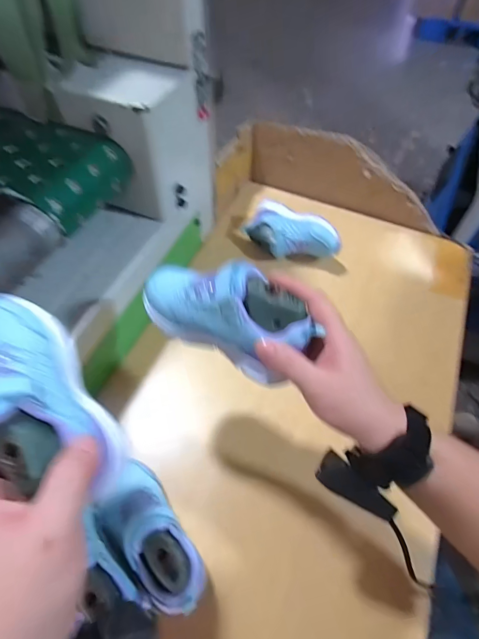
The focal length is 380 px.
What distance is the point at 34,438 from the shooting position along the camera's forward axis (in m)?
0.22

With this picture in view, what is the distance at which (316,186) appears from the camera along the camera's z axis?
77.4 centimetres

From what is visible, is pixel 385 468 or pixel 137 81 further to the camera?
pixel 137 81

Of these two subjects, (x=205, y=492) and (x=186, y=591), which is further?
(x=205, y=492)

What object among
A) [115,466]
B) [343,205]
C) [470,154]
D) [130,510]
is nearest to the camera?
[115,466]

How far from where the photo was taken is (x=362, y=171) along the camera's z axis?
721 millimetres

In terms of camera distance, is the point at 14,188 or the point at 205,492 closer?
the point at 14,188

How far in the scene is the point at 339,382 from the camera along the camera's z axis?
0.30 m

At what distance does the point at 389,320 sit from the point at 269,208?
0.937 ft

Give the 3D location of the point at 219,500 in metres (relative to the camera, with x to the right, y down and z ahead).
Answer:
(-0.024, 0.220, 0.459)

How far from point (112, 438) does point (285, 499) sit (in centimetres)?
27.0

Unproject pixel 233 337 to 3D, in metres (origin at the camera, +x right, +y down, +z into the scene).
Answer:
(-0.005, 0.016, 0.334)

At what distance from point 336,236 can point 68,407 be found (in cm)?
52.1

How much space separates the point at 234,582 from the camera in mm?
414

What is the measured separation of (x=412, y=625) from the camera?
401 millimetres

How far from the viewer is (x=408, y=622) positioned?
401mm

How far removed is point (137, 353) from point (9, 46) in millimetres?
398

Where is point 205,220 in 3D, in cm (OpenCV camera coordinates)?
(-6.1, -18.0, 68.6)

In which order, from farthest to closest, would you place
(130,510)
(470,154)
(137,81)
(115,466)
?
(470,154) → (137,81) → (130,510) → (115,466)

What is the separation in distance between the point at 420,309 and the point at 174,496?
47.3 centimetres

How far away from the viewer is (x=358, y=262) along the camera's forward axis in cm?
69.8

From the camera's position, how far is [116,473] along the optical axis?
0.863 ft

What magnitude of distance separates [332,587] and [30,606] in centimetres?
34.4
